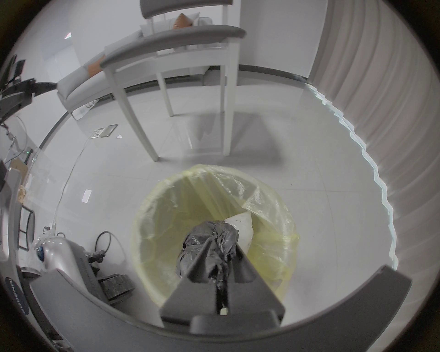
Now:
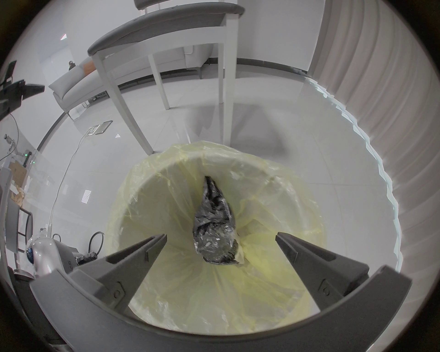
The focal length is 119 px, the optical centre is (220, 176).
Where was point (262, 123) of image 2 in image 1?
[260, 132]
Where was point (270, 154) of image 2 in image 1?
[267, 162]
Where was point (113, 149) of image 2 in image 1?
[119, 153]
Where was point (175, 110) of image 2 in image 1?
[178, 117]
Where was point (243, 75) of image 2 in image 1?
[245, 82]
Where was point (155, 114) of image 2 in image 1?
[159, 120]
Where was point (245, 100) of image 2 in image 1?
[245, 108]
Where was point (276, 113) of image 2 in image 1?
[274, 122]
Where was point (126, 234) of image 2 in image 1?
[144, 232]
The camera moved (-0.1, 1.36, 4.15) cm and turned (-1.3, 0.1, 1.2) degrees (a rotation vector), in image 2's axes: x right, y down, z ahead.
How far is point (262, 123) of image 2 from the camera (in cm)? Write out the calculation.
Same point in image 1: (260, 132)
Lens distortion: small
Corrected for the turn = (260, 132) rotated by (1.3, -0.1, -1.2) degrees = (259, 128)
Disparity in y = 128 - 123 = 5 px, too small to triangulate
Depth ≈ 55.5 cm
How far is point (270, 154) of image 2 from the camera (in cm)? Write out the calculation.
Same point in image 1: (267, 162)
Lens distortion: small
Corrected for the turn = (267, 162) rotated by (1.3, -0.1, -1.2) degrees = (267, 158)
Disparity in y = 158 - 154 = 4 px, too small to triangulate
Depth ≈ 45.6 cm
